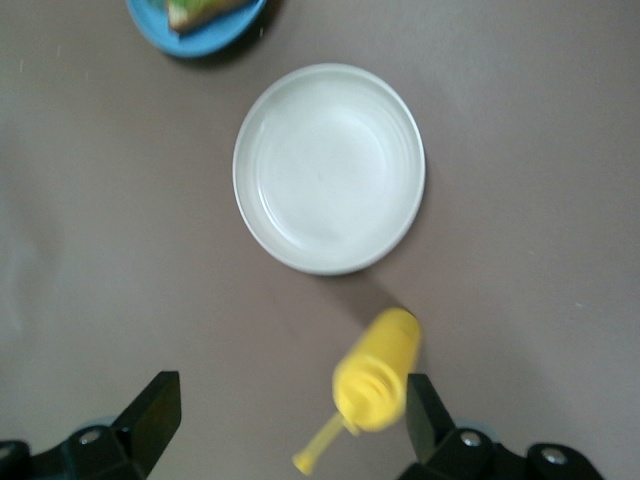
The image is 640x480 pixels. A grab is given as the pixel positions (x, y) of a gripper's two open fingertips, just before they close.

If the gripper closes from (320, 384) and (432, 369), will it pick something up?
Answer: Yes

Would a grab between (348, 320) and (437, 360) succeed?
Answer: No

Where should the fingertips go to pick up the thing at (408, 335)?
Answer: [[332, 357], [418, 402]]

